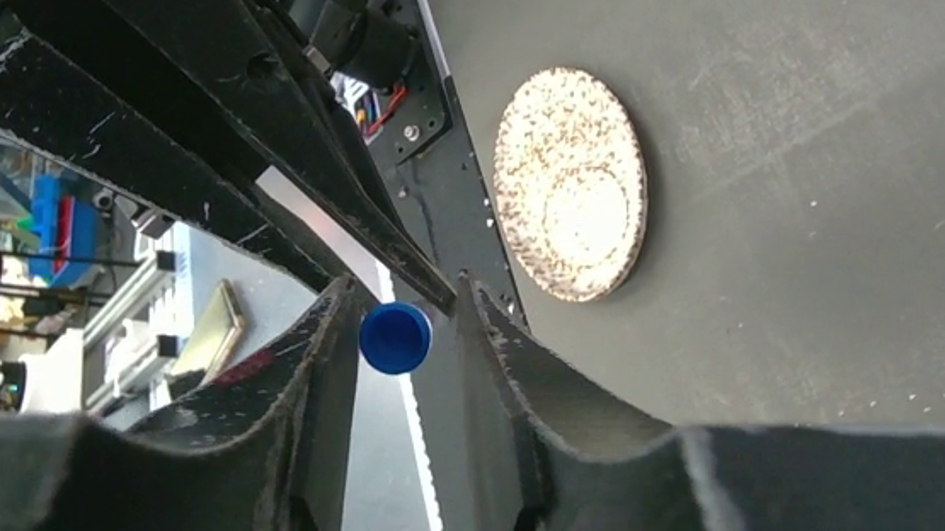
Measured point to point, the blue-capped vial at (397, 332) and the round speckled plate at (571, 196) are 33.6 cm apart.
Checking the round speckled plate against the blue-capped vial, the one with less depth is the blue-capped vial.
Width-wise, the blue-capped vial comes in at 1.3 cm.
